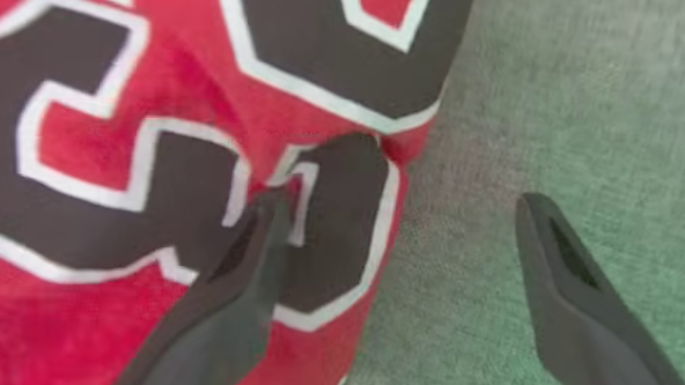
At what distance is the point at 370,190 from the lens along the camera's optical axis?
0.104 m

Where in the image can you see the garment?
(4, 41)

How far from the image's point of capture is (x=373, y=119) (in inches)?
3.62

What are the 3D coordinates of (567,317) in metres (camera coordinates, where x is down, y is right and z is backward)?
(0.018, 0.032, -0.081)

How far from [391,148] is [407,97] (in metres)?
0.011

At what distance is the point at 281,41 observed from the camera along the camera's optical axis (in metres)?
0.085

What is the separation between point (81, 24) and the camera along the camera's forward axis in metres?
0.092

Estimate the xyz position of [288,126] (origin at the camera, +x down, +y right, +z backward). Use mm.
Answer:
(-11, -9, -93)

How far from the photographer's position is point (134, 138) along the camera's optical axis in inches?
3.77

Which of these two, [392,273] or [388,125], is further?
[392,273]

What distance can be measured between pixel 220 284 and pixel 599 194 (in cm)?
7.0

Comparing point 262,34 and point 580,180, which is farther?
point 580,180

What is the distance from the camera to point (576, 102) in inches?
4.08

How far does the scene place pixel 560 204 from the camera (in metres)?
0.107

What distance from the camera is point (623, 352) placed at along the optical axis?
0.073m

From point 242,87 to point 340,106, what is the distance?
0.051 feet

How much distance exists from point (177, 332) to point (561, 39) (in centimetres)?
8.1

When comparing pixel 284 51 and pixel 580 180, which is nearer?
pixel 284 51
